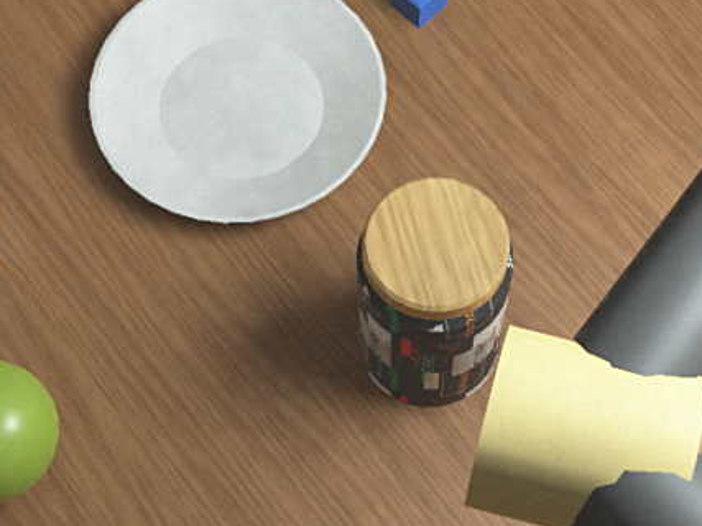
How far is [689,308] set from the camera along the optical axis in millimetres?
552

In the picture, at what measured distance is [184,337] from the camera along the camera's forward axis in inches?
35.04

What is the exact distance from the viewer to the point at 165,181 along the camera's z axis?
915mm

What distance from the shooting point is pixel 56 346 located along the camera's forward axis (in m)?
0.890

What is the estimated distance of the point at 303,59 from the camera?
3.150 ft

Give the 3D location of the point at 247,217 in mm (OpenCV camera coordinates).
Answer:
(-60, -26, 894)

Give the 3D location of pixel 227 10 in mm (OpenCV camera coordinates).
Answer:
(-77, -159, 967)

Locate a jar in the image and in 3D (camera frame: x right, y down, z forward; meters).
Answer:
(433, 290), at (0.040, 0.013, 0.745)

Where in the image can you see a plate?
(237,94)

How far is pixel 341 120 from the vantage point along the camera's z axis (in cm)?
93.5

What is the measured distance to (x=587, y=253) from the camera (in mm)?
906

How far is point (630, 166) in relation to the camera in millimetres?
930
